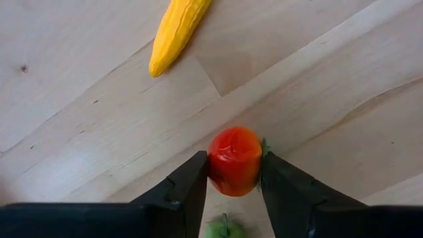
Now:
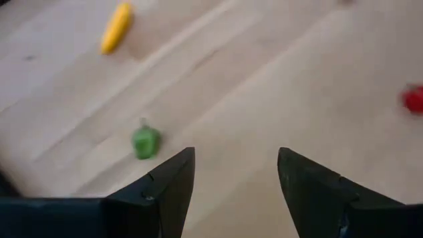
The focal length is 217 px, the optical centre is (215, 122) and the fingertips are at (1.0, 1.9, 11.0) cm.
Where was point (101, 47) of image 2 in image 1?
[152, 67]
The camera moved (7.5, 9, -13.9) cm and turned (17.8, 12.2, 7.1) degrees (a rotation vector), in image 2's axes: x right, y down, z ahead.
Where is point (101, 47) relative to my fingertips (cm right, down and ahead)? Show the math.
Match in image 1: (152, 67)
Lens distortion: small
With the camera's turn undone = (152, 67) rotated by (-17.8, -12.2, -7.1) degrees = (97, 146)
Shift in y = 146 - 47 = 99 px
Pixels from centre = 146 - 122 = 24 px
Depth = (focal length × move down - pixels from centre × move ahead) / shift = (217 × 9 - 24 × (-13.9)) / 99 = (1953 - (-333.6)) / 99 = 2286.6 / 99 = 23.1 cm
Right of the camera ≈ -12.3 cm
Down from the camera ≈ -8.1 cm
Offset = (right, down, depth) - fingertips = (-12.3, -8.1, 23.1) - (1.0, 1.9, 11.0) = (-13.3, -10.0, 12.1) cm
Between the fingers? no
